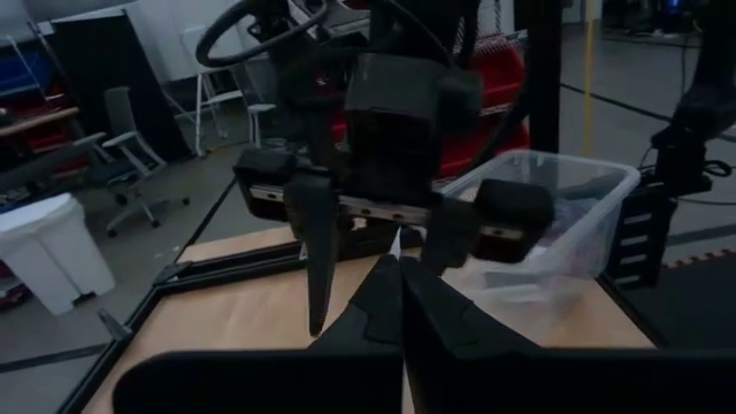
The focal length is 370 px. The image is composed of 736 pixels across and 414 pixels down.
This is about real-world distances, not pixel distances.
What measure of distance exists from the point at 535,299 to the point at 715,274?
4.866ft

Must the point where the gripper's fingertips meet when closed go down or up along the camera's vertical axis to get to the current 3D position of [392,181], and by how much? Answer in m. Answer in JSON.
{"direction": "up", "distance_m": 0.036}

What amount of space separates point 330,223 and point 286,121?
120.10 inches

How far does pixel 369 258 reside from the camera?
26.58 inches

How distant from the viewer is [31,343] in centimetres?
202.9

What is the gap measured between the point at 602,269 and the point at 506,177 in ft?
0.604

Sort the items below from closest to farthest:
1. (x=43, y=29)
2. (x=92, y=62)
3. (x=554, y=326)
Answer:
(x=554, y=326) < (x=92, y=62) < (x=43, y=29)

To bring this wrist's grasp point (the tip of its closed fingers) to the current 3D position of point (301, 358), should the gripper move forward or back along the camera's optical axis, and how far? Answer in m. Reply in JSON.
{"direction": "back", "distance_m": 0.074}

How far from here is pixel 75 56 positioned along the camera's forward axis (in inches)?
139.87

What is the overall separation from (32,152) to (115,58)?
1.215 meters

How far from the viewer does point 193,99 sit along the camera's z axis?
4902 mm

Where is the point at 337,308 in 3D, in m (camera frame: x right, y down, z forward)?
(-0.051, 0.152, 0.574)

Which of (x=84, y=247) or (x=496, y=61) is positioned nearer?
(x=496, y=61)

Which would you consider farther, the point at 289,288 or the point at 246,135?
the point at 246,135

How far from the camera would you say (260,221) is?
2784 mm

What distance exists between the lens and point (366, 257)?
68.0 cm

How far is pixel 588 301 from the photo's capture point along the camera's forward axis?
480 millimetres

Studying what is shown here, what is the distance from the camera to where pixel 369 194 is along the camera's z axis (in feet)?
0.729

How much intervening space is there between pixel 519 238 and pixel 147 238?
330.6 centimetres

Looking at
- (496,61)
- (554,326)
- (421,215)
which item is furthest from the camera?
(496,61)

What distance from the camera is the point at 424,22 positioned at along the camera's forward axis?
0.210 metres

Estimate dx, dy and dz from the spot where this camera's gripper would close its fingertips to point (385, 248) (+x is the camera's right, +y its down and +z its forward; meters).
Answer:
(0.018, 0.051, 0.565)

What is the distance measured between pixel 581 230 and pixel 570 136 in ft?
9.622

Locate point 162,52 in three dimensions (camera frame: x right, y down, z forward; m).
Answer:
(-2.568, -1.955, 4.559)

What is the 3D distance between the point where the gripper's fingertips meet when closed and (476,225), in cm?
10.7

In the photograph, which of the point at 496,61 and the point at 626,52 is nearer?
the point at 496,61

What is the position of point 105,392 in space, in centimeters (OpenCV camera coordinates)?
(-37.5, 25.8, 52.1)
